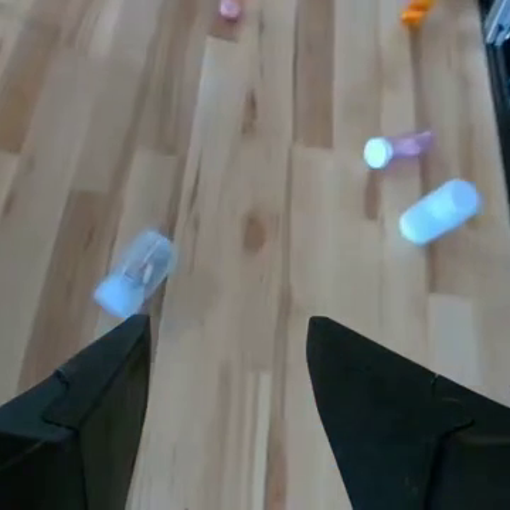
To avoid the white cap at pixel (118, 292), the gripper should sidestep right.
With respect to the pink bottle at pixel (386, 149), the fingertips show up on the left side of the frame.
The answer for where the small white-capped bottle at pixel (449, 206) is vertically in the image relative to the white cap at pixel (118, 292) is up.
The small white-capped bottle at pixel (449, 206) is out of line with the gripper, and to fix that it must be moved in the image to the left.
